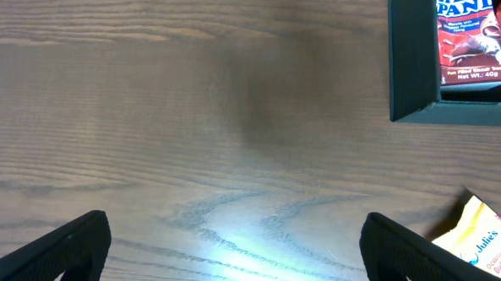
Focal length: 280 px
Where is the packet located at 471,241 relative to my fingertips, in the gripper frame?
right 218 millimeters / down 129 millimeters / forward 107 millimeters
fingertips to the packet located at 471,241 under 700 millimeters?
yes
